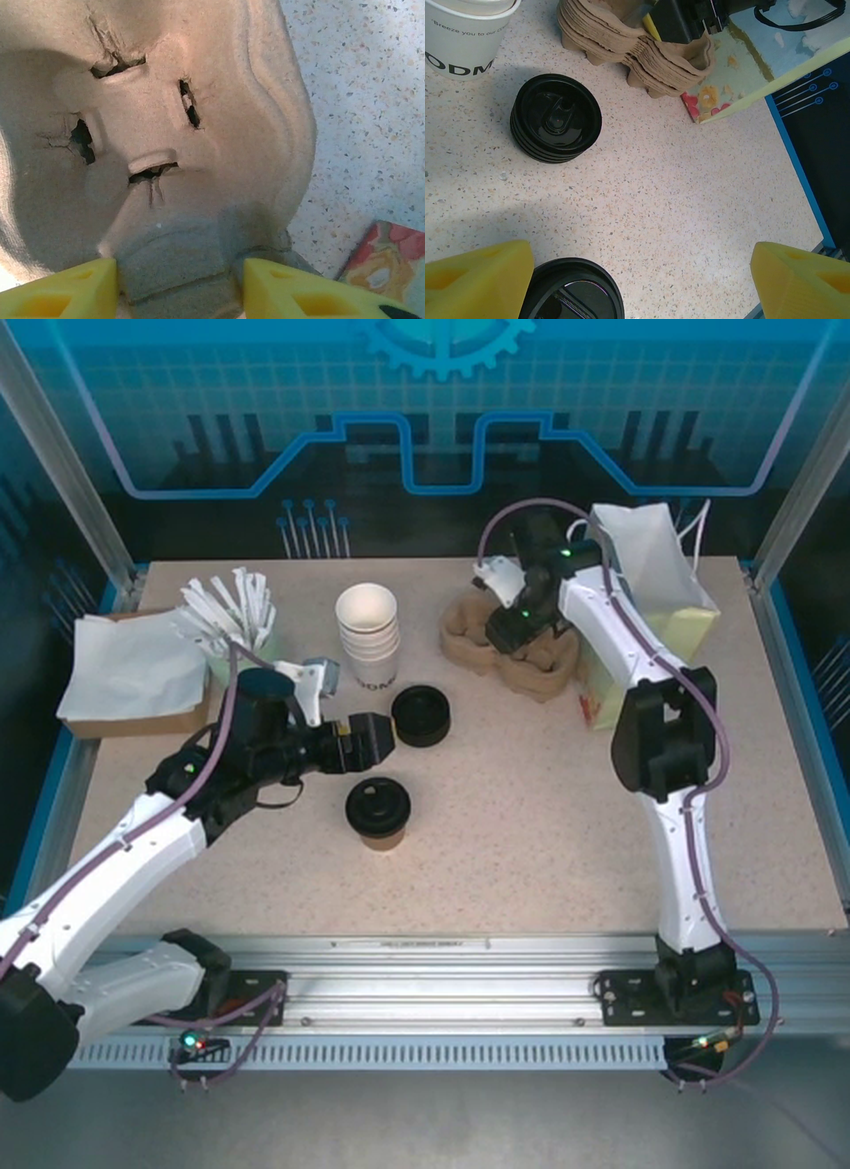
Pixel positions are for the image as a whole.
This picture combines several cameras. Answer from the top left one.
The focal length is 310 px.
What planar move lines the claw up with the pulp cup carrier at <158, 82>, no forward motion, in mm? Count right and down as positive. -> -9, -41
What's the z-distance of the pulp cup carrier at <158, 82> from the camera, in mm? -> 136
